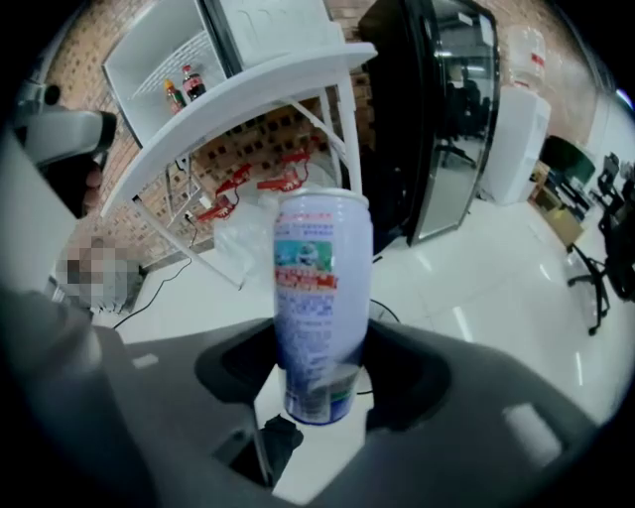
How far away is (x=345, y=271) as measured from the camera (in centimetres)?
6.1

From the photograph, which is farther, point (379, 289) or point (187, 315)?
point (187, 315)

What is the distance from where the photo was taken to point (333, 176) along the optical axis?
689 millimetres

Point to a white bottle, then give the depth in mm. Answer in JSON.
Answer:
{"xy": [322, 297], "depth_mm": 59}

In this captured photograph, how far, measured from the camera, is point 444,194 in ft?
1.582

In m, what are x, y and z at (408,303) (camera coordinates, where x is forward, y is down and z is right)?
(0.566, 0.232, 0.378)

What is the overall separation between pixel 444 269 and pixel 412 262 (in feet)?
0.530

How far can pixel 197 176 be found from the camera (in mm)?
717

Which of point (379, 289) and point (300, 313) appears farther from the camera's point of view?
point (379, 289)

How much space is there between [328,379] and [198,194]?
0.960m

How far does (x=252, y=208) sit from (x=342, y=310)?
0.552m

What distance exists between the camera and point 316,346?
0.061 m

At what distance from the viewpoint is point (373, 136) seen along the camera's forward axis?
0.682 m

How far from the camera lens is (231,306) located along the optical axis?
0.791 meters

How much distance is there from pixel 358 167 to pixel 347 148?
2.28 inches

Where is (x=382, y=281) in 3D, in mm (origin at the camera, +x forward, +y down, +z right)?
(657, 151, 290)

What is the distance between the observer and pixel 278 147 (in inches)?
27.32
